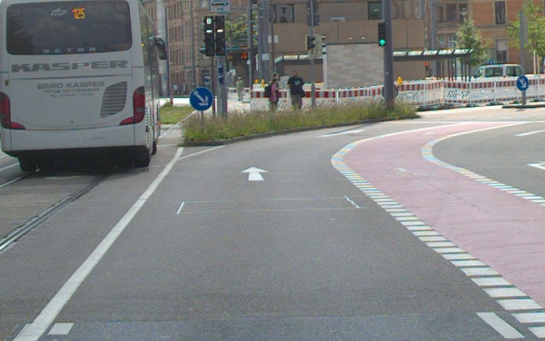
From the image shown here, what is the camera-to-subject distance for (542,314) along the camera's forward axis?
1210cm

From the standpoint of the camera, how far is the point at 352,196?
25471 mm

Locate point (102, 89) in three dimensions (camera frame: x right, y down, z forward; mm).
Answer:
(-2955, -1395, 33456)

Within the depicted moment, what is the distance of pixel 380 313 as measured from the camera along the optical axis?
1243 centimetres

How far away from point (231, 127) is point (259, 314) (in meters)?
34.8

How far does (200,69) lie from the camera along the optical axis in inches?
1862

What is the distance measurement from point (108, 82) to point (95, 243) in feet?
49.2

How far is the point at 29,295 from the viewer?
14.2m

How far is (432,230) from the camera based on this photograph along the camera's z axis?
759 inches

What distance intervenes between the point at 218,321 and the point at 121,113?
2139 cm

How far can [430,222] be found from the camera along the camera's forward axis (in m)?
20.1

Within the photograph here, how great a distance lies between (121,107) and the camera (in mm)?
33524

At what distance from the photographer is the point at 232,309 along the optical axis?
12919 millimetres

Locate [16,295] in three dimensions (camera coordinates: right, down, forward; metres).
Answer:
(-1.88, 0.91, 14.26)

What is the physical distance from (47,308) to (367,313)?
2.34 meters

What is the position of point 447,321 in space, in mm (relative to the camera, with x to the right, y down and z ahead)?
(1092, 929, 11937)
